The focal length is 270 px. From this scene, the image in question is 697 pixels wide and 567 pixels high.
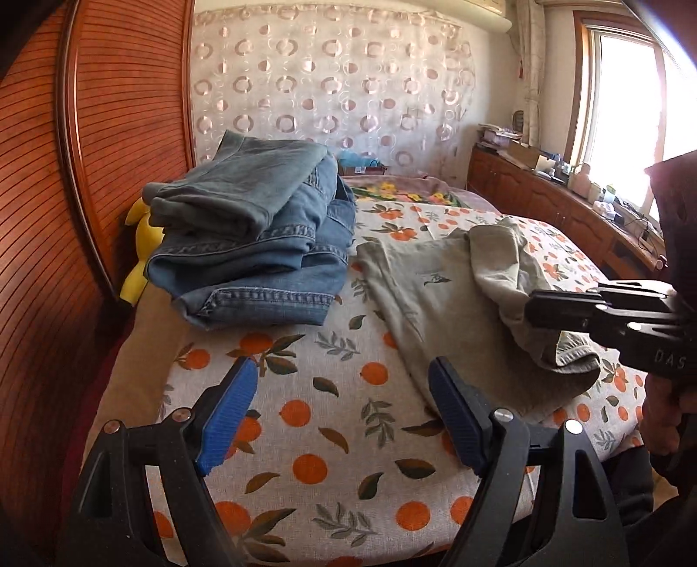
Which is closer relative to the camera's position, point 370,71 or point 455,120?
point 370,71

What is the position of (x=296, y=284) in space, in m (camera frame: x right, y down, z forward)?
(-0.036, -0.007, 0.213)

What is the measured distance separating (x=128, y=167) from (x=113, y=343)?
1.607 feet

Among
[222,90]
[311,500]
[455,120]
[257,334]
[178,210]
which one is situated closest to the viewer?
[311,500]

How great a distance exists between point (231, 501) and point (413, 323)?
20.2 centimetres

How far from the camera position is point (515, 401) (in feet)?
0.567

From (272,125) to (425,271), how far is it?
191.7 centimetres

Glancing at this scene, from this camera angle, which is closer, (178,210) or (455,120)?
(178,210)

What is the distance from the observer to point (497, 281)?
0.231 metres

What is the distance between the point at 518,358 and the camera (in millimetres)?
204

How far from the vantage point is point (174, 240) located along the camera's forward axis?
0.589 ft

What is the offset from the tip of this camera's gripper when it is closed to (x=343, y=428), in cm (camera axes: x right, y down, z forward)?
(0.1, 5.4, 3.2)

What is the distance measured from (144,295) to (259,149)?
1.590 ft

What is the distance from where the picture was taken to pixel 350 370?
19.9cm

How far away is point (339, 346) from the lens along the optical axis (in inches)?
8.49

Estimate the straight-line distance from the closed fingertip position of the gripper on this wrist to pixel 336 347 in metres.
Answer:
0.085

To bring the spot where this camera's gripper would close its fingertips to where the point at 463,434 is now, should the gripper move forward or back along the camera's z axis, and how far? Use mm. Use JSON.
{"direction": "back", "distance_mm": 57}

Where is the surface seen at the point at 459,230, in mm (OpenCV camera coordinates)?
(171, -92, 360)

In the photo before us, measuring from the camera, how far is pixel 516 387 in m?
0.183

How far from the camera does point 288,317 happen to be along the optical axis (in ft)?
0.660

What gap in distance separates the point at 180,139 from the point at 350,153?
135.5 cm

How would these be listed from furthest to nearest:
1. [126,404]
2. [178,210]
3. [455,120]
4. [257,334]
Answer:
[455,120]
[126,404]
[257,334]
[178,210]

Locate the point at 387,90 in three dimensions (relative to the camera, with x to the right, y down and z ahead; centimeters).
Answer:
(33.9, -151.1, 157.6)

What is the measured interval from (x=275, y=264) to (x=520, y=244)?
0.980ft

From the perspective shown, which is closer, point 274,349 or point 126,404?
point 274,349

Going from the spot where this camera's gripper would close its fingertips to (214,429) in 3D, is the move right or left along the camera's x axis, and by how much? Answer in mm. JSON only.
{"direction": "left", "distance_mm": 40}

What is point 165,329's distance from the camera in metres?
0.467
